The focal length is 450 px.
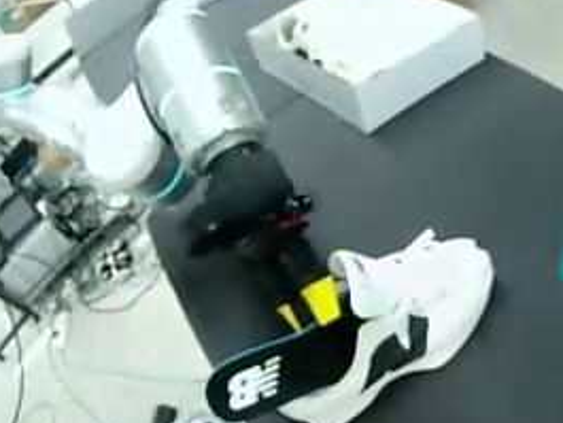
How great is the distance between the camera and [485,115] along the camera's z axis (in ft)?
2.185

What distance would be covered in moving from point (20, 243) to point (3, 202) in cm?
22.1

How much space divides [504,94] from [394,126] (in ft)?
0.657

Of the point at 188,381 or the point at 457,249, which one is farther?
the point at 188,381

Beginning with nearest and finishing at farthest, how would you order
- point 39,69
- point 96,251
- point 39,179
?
point 96,251 → point 39,179 → point 39,69

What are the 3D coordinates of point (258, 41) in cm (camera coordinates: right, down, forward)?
(-6.0, -36.2, 91.2)

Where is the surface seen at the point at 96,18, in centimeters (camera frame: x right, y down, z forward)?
(-99.3, -104.6, 208.3)

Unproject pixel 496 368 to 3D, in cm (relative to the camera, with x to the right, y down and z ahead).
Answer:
(23.4, 16.8, 43.1)

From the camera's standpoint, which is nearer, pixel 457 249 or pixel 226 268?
pixel 457 249

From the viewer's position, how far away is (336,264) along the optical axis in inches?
16.18

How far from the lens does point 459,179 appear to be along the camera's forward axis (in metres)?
0.606

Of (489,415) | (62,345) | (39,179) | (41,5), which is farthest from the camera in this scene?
(41,5)

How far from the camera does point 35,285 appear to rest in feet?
6.555

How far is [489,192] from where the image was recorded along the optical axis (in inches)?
22.66

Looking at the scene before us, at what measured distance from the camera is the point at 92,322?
182.9cm

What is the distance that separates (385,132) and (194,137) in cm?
38.2

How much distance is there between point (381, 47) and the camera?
2.337ft

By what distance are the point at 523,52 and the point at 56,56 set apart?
4397mm

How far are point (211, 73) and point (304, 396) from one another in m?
0.337

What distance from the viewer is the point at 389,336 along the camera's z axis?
41.7 cm

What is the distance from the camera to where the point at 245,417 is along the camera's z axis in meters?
0.362

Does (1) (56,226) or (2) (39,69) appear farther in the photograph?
(2) (39,69)

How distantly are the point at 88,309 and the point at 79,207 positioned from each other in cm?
60.0
